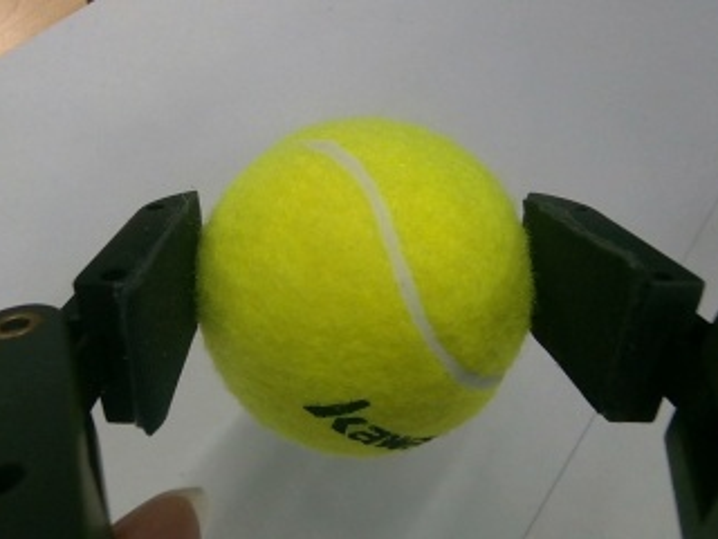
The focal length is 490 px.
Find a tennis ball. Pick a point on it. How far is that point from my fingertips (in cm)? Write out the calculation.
Where the fingertips would meet: at (351, 248), depth ≈ 10.8 cm
Tennis ball: at (364, 263), depth ≈ 6.5 cm
Forward = object depth - fingertip depth = 6.5 - 10.8 = -4.3 cm
Right of the fingertips ≈ 0.0 cm
Down from the fingertips ≈ 0.4 cm
Distance = √(forward² + right² + down²) = √((-4.3)² + 0.0² + 0.4²) = 4.3 cm
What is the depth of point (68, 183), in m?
0.202
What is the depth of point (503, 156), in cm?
22.9
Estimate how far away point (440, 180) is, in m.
0.071
